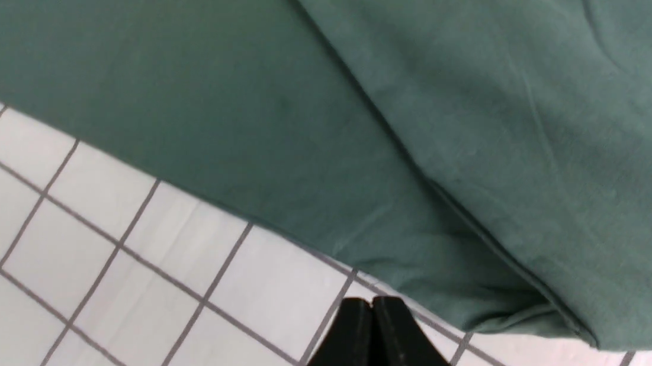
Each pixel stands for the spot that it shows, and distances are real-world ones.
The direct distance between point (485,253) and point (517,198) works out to 24 millimetres.
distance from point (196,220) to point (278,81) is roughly 74 millimetres
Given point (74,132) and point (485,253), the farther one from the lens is point (74,132).
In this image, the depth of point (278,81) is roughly 251 millimetres.
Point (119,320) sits 245 millimetres from the camera.
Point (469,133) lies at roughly 216 millimetres from the camera.
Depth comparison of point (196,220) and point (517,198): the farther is point (196,220).
